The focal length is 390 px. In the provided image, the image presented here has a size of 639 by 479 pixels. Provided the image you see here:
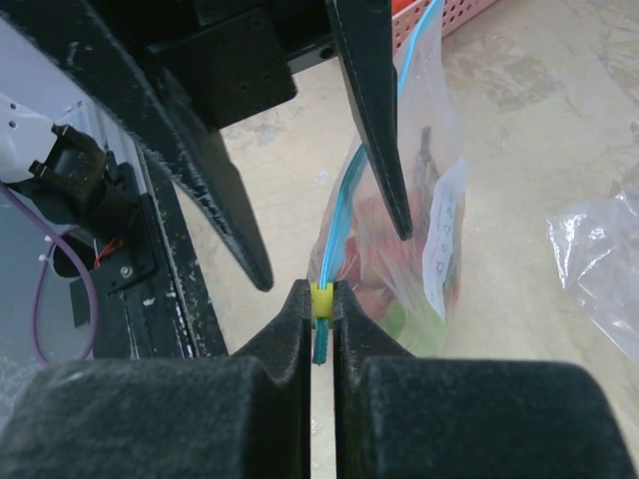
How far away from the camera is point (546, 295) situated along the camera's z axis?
1.183 ft

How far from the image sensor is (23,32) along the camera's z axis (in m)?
0.096

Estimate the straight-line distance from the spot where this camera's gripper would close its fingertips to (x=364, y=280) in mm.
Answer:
40

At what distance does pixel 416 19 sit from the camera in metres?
0.479

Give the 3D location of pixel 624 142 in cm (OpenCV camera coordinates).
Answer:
(31.5, -10.8, 40.9)

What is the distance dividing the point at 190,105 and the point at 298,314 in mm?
86

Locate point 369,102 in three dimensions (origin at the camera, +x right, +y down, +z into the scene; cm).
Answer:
(1.4, -4.4, 12.1)

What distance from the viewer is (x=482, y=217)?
41.0cm

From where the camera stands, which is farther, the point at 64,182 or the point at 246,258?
the point at 64,182

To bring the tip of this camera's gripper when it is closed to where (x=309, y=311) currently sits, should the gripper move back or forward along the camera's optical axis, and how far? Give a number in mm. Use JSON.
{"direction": "back", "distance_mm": 40}

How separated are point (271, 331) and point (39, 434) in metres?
0.064

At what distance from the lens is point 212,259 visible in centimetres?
46.8

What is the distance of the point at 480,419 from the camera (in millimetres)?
31

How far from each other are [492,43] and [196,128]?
518mm

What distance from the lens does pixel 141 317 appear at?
448 millimetres

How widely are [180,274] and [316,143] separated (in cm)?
23.7

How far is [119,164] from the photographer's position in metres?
0.571

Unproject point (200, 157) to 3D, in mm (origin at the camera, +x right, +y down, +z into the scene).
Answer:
(-40, -28, 124)

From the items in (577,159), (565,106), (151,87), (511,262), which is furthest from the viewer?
(565,106)

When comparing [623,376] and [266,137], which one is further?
[266,137]

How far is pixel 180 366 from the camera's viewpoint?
34 millimetres

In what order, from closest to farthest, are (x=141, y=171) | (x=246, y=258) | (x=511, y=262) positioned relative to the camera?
(x=246, y=258) → (x=511, y=262) → (x=141, y=171)

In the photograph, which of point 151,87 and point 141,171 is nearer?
point 151,87

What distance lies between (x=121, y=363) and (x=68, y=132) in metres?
0.457

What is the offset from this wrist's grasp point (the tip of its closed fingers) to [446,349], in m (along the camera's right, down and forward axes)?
(0.112, 0.081, 0.211)

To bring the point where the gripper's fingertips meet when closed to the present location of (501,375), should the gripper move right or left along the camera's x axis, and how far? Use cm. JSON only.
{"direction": "right", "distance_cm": 1.6}

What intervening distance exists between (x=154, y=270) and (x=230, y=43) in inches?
15.28
